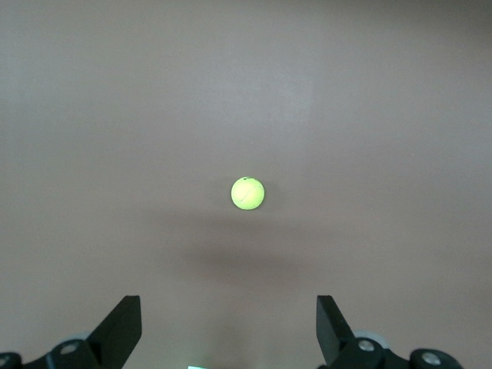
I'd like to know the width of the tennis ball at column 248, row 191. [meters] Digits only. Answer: 0.065
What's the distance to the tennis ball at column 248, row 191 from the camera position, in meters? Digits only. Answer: 0.587
